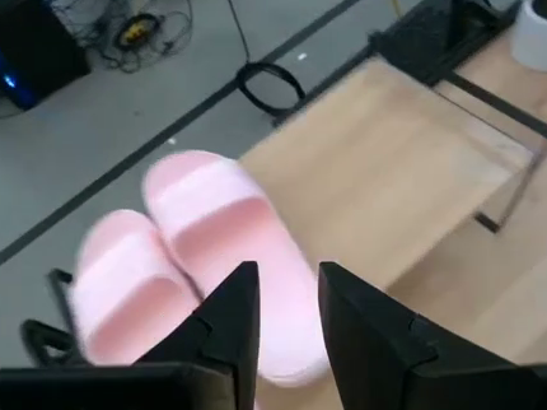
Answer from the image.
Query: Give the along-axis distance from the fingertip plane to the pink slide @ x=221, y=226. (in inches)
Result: 8.7 inches
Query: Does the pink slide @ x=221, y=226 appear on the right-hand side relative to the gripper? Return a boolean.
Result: false
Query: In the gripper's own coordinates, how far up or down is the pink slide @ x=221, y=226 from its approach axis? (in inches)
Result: down 3.1 inches
